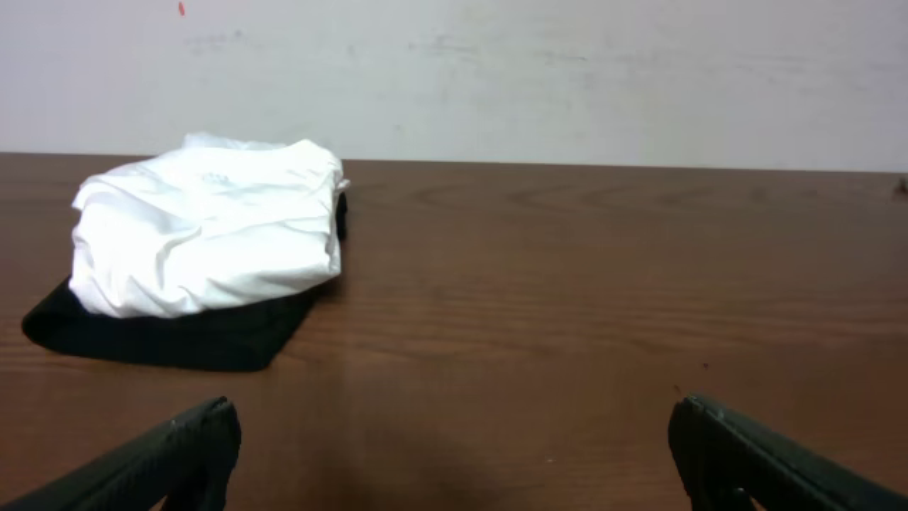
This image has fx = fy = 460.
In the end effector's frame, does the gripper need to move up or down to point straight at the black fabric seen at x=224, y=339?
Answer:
Down
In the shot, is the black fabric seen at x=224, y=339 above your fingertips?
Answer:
Yes
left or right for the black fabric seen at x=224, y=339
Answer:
Left
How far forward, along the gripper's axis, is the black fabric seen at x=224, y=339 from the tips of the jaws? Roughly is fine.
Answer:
18 cm
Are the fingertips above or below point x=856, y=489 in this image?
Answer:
Above
